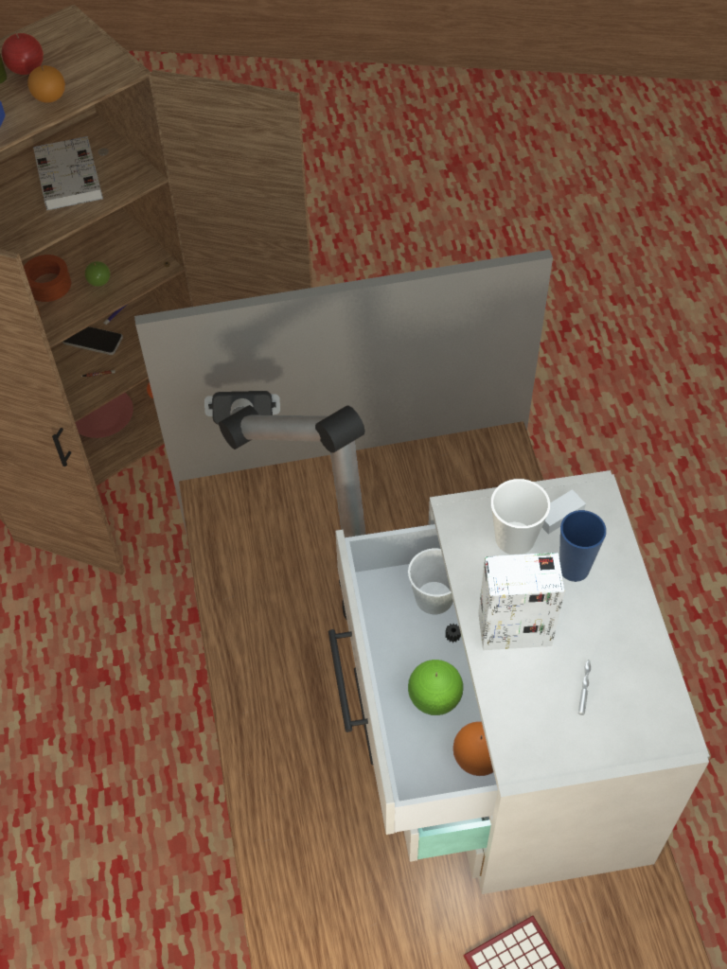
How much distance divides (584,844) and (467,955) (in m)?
0.267

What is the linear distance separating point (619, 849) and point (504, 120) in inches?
114.95

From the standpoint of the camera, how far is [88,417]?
3628 millimetres

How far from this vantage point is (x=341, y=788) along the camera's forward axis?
2.209 metres

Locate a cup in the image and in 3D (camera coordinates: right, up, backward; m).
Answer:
(430,582), at (0.108, -0.159, -2.086)

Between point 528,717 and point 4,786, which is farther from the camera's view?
point 4,786

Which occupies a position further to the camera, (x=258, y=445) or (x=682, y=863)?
(x=682, y=863)

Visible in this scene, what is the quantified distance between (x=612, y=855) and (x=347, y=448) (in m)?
0.775

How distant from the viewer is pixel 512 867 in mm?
2010

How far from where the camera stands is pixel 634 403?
364.2 centimetres

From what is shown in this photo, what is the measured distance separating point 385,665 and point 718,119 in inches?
117.56

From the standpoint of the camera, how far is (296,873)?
2.127 m

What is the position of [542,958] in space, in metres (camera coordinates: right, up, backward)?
(0.283, -0.748, -2.032)

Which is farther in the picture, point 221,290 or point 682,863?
point 221,290

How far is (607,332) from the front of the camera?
149.29 inches

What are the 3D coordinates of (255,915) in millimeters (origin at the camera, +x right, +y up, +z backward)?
(-176, -700, -2090)

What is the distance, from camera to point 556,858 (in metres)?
2.012

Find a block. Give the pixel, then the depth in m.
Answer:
(562, 509), 1.973 m

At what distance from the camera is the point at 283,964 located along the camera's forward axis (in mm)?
2046
